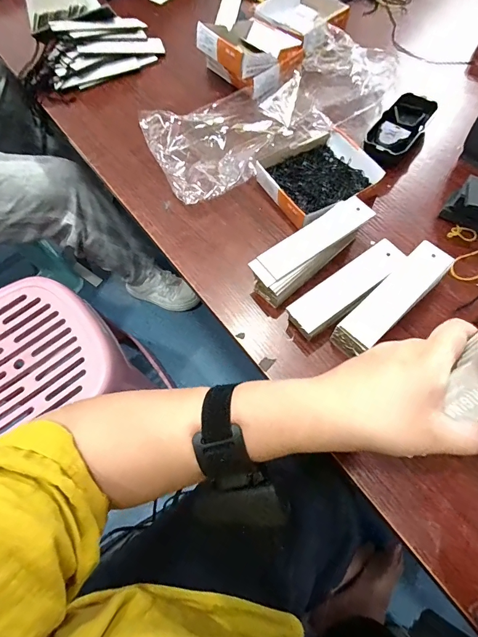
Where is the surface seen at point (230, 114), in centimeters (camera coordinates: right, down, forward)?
(-1.1, -27.7, 49.4)

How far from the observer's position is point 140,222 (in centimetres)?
43.5

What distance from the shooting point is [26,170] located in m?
0.75

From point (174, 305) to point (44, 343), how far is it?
0.56 meters

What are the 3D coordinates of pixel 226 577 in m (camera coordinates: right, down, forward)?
(-0.014, 0.278, 0.391)

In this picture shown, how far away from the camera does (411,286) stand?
1.077ft

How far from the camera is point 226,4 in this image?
626 millimetres

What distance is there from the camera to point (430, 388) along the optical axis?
9.14 inches

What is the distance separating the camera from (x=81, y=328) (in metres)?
0.67

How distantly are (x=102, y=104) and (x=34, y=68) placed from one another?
0.417 ft

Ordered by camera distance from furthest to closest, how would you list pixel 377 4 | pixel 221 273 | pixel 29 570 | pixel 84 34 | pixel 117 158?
pixel 377 4
pixel 84 34
pixel 117 158
pixel 221 273
pixel 29 570

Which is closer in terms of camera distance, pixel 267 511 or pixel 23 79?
pixel 267 511

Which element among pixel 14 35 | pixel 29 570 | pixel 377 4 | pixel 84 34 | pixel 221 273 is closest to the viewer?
pixel 29 570

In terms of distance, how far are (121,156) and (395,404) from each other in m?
0.44

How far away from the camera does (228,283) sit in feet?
1.28

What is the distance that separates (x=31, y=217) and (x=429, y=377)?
2.813 feet

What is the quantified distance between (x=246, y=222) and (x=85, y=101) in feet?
1.11

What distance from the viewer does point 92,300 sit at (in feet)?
4.17

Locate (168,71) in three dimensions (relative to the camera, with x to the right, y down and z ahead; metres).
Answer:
(-0.109, -0.380, 0.560)

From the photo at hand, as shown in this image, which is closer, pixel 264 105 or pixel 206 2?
pixel 264 105

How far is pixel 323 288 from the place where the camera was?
13.53 inches

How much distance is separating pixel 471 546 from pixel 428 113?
46.9cm

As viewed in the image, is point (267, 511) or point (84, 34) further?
point (84, 34)
